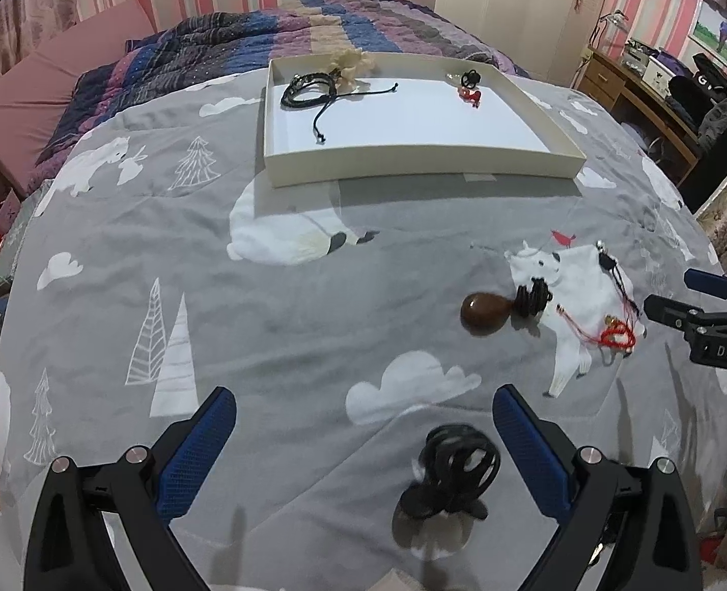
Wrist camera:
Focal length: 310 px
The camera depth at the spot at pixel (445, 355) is eighteen centimetres.
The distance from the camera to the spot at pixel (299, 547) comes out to thirteen centimetres.
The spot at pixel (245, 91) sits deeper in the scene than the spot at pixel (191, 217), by ten centimetres.
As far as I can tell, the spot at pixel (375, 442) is sixteen centimetres from the camera.
